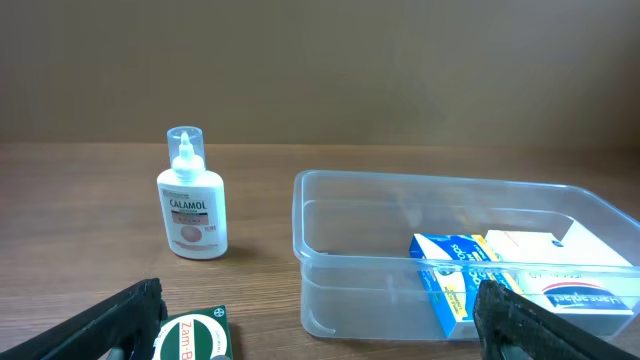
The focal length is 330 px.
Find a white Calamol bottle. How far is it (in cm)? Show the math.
Location: (190, 185)
Edges: (160, 198), (223, 188)
Apparent size = sqrt((223 - 160)^2 + (198 - 188)^2) = 64 px
Real size: about 6.1 cm
Depth = focal length * real size / apparent size = 330 * 6.1 / 64 = 31.5 cm
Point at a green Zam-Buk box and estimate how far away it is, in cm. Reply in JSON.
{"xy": [194, 335], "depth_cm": 23.8}
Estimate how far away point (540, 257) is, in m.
0.330
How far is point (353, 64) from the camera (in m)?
0.578
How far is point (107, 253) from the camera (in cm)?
33.8
